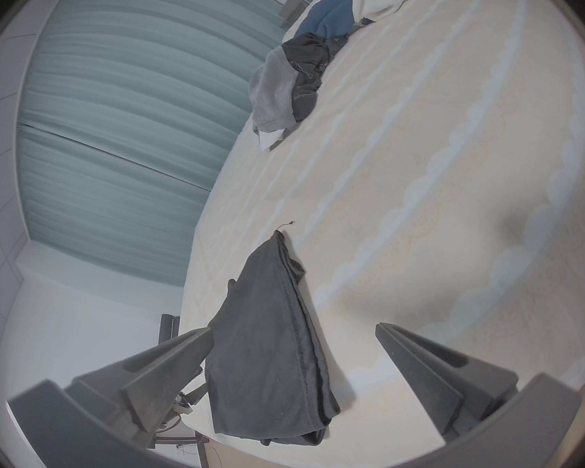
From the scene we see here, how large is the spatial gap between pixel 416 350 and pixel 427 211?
86 mm

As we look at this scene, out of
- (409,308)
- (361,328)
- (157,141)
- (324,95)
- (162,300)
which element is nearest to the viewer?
(409,308)

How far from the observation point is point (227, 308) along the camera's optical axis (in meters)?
0.265

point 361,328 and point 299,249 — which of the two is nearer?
point 361,328

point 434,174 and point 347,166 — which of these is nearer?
point 434,174

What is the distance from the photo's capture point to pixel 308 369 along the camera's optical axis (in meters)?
0.120

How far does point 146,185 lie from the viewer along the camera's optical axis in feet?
4.428

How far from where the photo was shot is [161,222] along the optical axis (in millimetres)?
1629

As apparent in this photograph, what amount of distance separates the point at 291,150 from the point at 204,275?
0.515 meters

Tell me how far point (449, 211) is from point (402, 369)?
3.68 inches

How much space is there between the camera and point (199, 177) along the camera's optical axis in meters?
1.487

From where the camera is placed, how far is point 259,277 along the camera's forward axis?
21.9 cm

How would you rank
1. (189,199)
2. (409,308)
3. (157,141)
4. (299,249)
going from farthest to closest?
(189,199), (157,141), (299,249), (409,308)

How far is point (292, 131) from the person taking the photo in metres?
0.328

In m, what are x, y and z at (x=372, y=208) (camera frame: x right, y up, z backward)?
(0.066, 0.021, -0.139)

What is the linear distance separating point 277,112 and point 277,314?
32.3 centimetres

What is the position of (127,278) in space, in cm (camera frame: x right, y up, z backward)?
(-224.9, -58.4, -183.1)

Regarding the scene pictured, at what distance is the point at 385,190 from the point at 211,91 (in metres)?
1.585

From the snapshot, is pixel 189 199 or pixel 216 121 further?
pixel 189 199

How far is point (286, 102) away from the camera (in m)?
0.278

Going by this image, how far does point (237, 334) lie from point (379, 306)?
0.199m

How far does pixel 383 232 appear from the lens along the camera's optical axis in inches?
4.90

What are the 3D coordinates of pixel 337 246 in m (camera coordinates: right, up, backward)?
(0.041, -0.011, -0.159)
